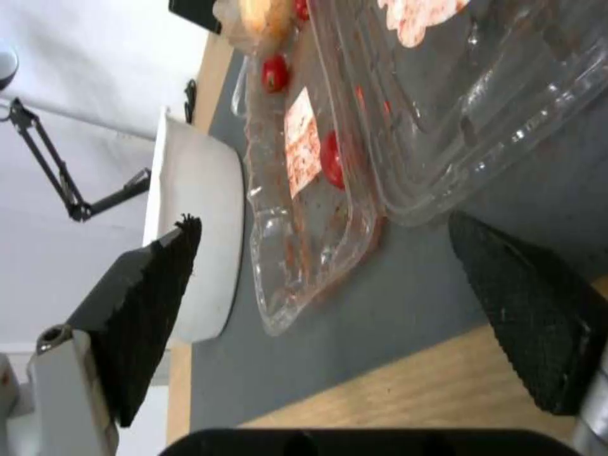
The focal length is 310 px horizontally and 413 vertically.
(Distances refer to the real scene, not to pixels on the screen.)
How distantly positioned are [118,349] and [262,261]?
0.411 ft

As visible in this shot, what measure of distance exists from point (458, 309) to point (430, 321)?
0.014 meters

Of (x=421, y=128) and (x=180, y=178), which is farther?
(x=180, y=178)

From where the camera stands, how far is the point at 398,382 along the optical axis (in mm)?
146

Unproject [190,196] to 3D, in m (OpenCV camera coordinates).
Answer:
(-0.114, -0.023, 0.305)

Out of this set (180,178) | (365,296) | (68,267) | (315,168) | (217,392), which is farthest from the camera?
(68,267)

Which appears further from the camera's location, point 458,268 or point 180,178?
point 180,178

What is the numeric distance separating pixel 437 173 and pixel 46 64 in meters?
0.935

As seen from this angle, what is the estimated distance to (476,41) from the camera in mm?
120

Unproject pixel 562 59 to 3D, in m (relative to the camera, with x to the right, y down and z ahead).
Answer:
(0.083, -0.041, 0.100)

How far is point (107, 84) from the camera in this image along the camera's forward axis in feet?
2.573

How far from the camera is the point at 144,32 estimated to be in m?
0.708

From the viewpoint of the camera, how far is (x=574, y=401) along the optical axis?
0.238ft

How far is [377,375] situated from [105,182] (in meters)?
1.064

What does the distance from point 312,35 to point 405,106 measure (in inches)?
4.85

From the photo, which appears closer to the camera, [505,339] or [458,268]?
[505,339]

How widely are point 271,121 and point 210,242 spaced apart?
11.8 cm

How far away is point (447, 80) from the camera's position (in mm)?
134

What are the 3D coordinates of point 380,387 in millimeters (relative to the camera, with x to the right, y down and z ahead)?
(37, 61, 155)

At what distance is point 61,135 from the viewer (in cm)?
82.8

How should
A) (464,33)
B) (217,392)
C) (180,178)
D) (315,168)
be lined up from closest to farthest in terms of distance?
(464,33)
(315,168)
(180,178)
(217,392)

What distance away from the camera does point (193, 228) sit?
12.2 centimetres

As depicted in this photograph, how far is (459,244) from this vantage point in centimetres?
11.7
